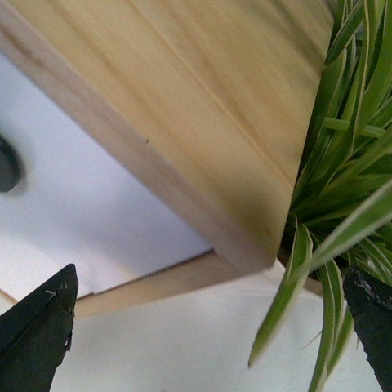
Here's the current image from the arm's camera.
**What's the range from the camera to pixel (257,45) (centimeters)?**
Approx. 13.2 cm

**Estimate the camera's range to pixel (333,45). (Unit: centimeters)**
Approx. 19.7 cm

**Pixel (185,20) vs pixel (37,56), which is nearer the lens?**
Pixel (37,56)

